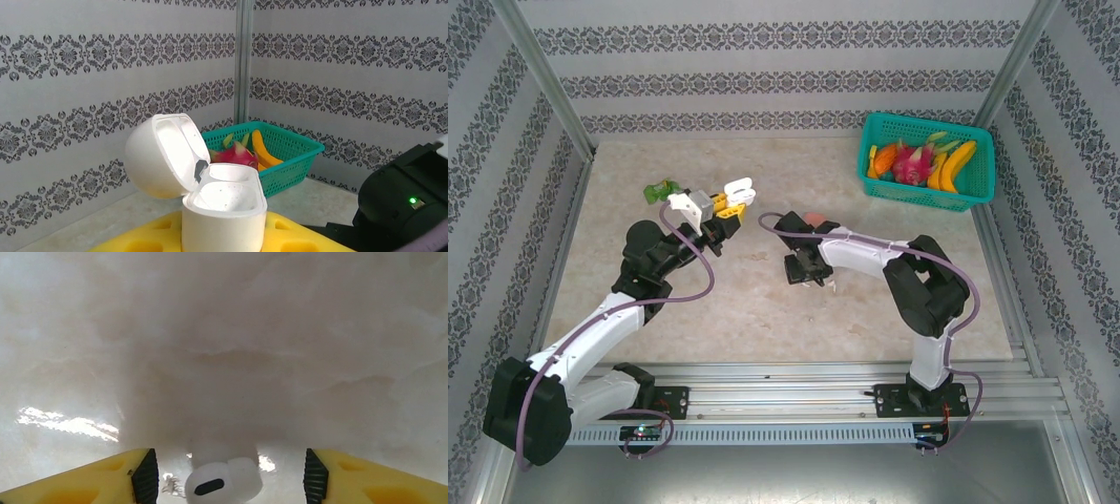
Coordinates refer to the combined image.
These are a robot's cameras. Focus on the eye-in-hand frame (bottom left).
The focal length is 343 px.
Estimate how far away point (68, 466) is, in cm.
10.7
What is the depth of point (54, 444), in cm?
10.5
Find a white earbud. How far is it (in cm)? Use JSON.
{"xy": [222, 482], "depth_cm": 9.4}
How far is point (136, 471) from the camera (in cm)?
7.6
